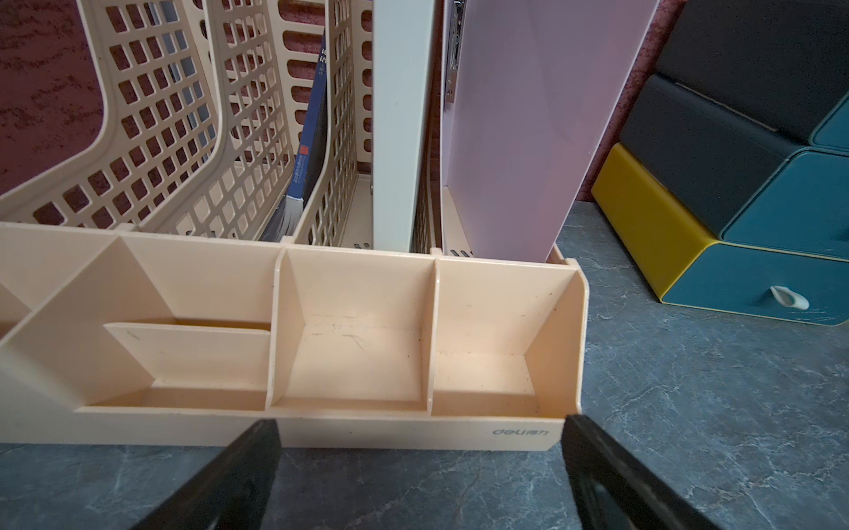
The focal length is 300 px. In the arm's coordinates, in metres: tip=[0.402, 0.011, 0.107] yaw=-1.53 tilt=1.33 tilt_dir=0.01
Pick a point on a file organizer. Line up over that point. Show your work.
File organizer: at (765, 188)
Where the gripper would land: (398, 512)
Gap right in the image ≈ 0.248 m
Gap up in the image ≈ 0.155 m
Image right, in the arm's axes = (cos(yaw), sin(yaw)) = (cos(-1.53), sin(-1.53)) = (0.041, -0.999)
Image up, in the arm's axes = (-sin(yaw), cos(yaw)) = (0.999, 0.041)
Move = gap right × image right + gap up × image up = 0.248 × (0.041, -0.999) + 0.155 × (0.999, 0.041) = (0.165, -0.241) m
New position = tip + move = (0.402, 0.011) + (0.165, -0.241) = (0.567, -0.230) m
Distance to move = √(0.165² + (-0.241)²) = 0.292 m
Lined up before moving (within 0.02 m)? 0.292 ≥ 0.02, so no
